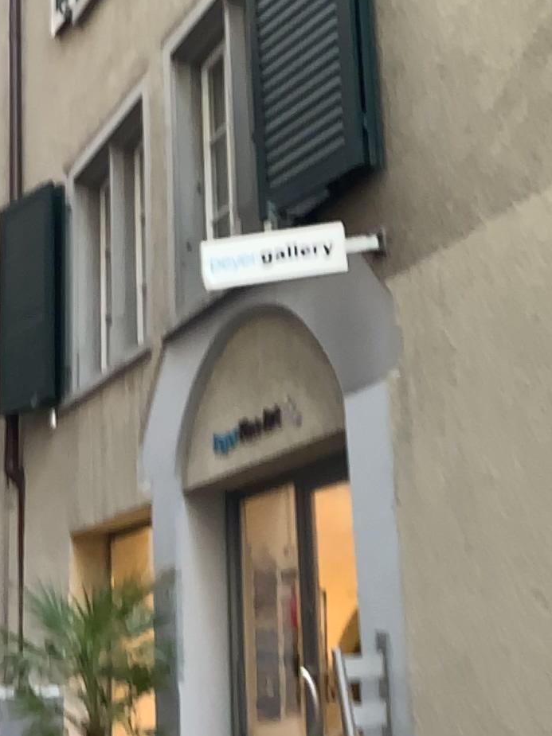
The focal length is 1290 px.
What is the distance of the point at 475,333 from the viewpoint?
424 centimetres

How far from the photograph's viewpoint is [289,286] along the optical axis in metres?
4.98

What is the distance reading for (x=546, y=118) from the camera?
3.91 metres

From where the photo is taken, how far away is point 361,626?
4.86m

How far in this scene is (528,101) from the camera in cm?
400

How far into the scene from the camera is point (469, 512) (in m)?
4.25

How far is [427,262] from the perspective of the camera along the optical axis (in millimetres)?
4549

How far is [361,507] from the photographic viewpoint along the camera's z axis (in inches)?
192

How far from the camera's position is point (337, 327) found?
4925mm
